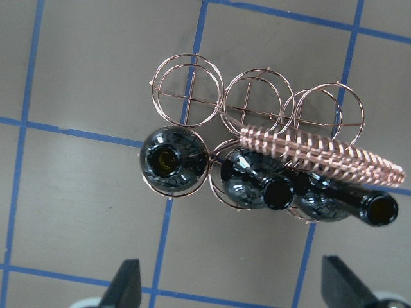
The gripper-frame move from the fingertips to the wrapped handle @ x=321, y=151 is 1.8 in to the right, 2.4 in up and 0.1 in back.
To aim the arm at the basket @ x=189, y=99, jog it 1.6 in to the left and 4.5 in up.
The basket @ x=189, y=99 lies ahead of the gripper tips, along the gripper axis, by 12.5 in.
